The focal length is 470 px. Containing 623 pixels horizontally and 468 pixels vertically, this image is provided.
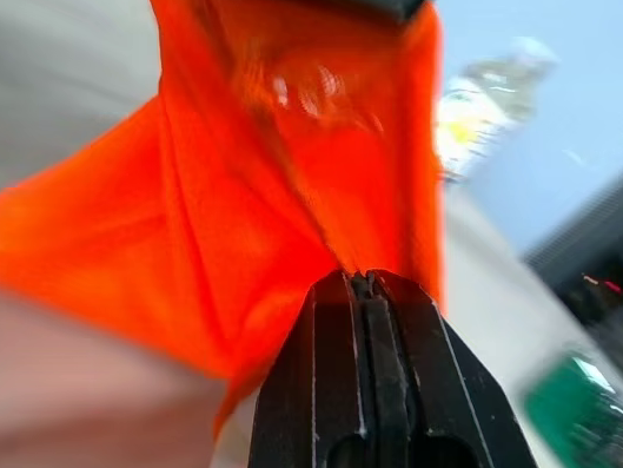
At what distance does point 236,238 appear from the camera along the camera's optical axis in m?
0.110

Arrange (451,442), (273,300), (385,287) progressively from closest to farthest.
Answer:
(451,442) → (385,287) → (273,300)

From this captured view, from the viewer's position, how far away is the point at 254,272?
0.115 meters

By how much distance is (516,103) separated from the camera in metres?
0.384

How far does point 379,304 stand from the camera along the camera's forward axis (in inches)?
2.97

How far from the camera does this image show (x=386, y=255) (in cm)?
9.6

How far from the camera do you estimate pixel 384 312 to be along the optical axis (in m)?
0.074

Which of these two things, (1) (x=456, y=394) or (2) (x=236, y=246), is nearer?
(1) (x=456, y=394)

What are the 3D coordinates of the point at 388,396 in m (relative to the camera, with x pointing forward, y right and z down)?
(0.060, 0.010, 0.021)

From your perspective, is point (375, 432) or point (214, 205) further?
point (214, 205)

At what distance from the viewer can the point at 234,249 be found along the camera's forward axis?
11.1cm

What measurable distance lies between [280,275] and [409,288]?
0.038 meters

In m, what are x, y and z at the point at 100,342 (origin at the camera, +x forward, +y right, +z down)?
(0.146, -0.067, 0.034)

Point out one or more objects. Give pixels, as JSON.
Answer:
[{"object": "orange pouch", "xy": [292, 173]}]

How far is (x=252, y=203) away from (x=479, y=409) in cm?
6.5

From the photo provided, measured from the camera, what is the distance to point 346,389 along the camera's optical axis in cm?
6.1

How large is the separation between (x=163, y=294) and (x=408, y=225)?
7.8cm
